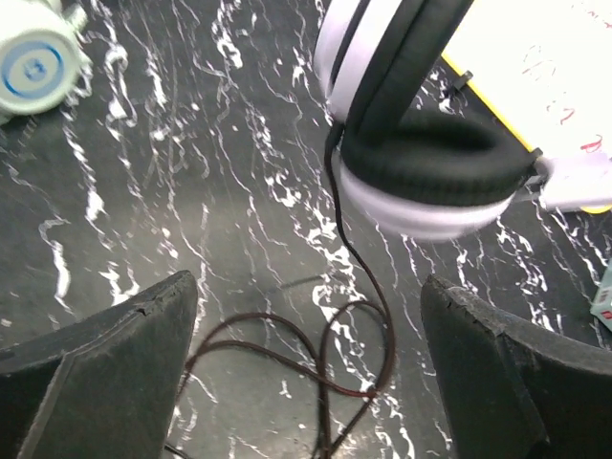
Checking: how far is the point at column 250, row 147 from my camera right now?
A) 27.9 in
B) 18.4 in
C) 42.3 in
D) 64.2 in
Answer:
B)
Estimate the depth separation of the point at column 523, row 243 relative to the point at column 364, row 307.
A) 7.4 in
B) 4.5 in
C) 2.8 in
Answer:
B)
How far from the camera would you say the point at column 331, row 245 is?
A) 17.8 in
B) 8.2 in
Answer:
A)
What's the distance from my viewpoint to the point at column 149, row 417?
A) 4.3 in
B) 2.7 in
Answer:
A)
